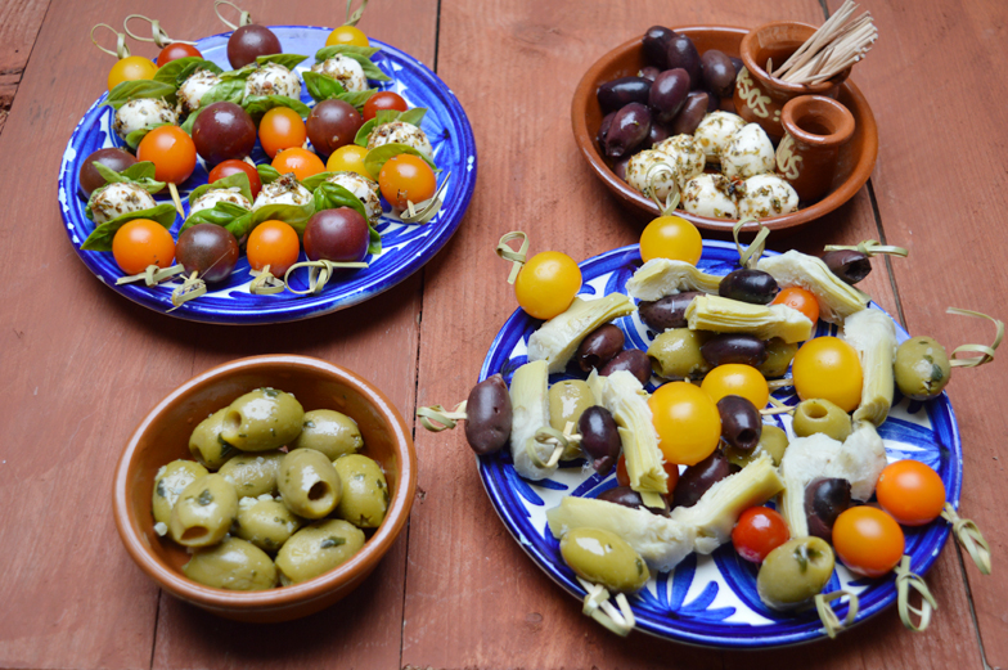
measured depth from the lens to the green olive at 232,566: 12.7 inches.
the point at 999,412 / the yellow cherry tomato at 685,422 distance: 6.2 inches.
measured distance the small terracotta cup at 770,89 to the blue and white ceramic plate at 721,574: 8.9 inches.
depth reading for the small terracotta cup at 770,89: 17.9 inches.
